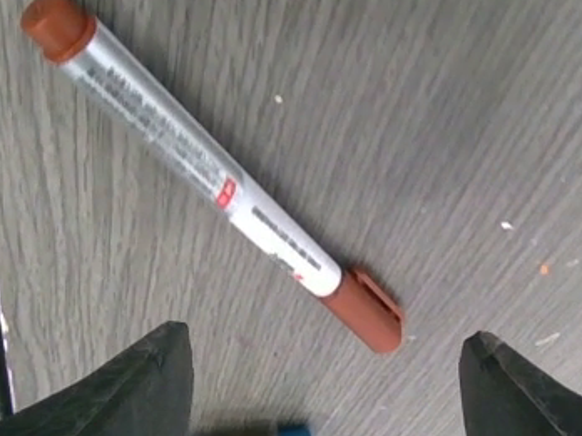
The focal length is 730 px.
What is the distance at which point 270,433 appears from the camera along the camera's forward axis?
0.951 feet

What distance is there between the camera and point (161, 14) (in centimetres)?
12.9

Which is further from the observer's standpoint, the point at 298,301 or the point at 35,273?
the point at 298,301

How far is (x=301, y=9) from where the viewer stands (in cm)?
13.0

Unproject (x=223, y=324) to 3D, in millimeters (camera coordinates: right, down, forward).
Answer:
(-20, 32, 217)

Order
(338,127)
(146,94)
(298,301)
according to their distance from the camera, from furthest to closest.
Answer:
(298,301), (338,127), (146,94)

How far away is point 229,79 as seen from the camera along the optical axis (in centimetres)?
14.2

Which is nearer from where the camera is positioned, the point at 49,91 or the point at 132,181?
the point at 49,91

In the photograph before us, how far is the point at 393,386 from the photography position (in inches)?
10.51

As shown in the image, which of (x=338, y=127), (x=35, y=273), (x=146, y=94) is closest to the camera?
(x=146, y=94)

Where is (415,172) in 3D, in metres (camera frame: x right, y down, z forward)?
(0.029, -0.010, 0.169)

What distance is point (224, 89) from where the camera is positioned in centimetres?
14.4

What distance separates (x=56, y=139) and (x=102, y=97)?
0.089ft

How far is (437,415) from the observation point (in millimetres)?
295

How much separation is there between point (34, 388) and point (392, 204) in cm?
13.7

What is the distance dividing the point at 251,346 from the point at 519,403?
0.467 ft

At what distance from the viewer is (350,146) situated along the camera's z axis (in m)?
0.160

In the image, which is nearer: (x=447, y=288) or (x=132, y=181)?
(x=132, y=181)

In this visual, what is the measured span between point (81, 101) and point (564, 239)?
0.132 m

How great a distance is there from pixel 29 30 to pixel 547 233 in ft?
0.459

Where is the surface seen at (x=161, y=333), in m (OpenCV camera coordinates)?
(-0.023, 0.021, 0.134)

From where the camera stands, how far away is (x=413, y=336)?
0.237 meters
